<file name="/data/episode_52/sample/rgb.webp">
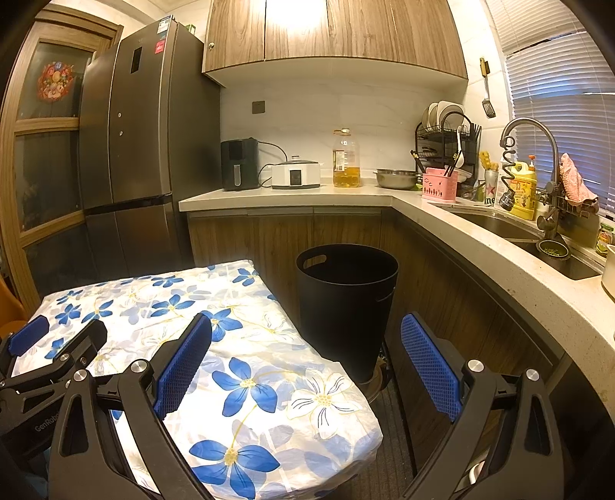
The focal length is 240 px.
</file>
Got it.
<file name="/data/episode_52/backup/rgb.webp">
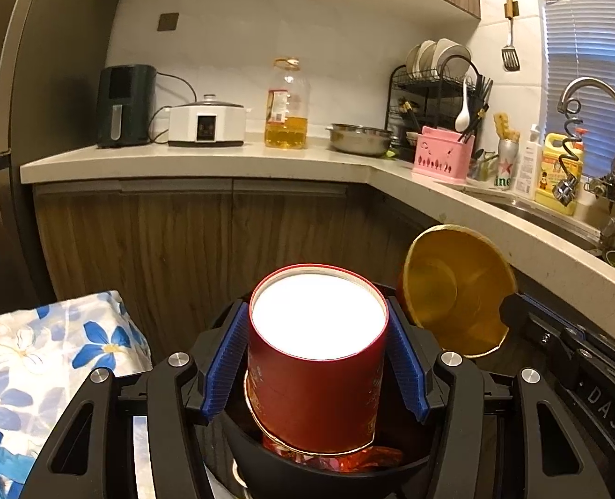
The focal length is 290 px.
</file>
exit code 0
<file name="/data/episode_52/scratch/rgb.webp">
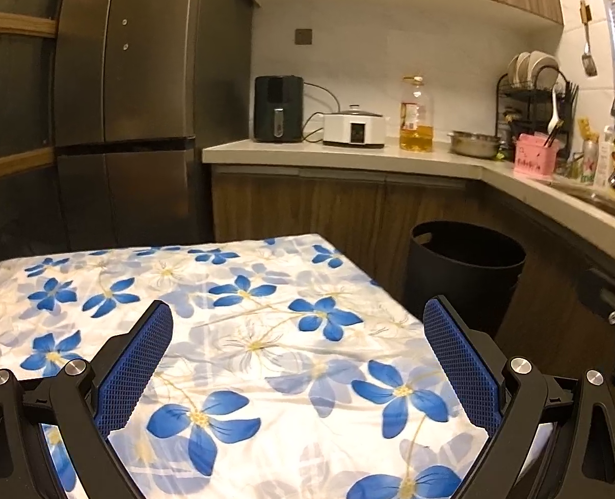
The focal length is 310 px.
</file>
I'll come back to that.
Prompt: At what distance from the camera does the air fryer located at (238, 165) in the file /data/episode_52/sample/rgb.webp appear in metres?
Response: That's 1.23 m.

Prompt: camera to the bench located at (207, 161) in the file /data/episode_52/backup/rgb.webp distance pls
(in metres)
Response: The bench located at (207, 161) in the file /data/episode_52/backup/rgb.webp sits about 0.61 m away.

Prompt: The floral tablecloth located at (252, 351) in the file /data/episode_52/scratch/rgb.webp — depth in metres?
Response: Roughly 0.35 m.

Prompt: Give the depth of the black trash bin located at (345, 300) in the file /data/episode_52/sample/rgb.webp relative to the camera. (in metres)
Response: It's about 0.42 m away.

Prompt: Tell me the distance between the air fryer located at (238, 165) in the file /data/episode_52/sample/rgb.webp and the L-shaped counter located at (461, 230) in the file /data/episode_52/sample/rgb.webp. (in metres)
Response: ~1.16 m

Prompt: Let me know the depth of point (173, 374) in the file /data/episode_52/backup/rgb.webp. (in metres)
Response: Somewhere near 0.07 m.

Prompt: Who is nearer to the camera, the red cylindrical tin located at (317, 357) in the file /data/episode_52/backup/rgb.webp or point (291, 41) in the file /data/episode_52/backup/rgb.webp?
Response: I'd say the red cylindrical tin located at (317, 357) in the file /data/episode_52/backup/rgb.webp.

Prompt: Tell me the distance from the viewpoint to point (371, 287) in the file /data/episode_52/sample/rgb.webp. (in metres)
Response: Looks like 0.41 m.

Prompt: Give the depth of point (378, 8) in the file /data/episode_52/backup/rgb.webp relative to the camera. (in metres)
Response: The camera is 0.94 m from point (378, 8) in the file /data/episode_52/backup/rgb.webp.

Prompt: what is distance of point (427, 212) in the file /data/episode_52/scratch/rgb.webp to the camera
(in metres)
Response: It's 1.03 m away.

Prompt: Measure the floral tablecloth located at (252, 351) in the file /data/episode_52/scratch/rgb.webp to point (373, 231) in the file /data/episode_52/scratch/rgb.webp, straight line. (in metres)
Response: About 0.81 m.

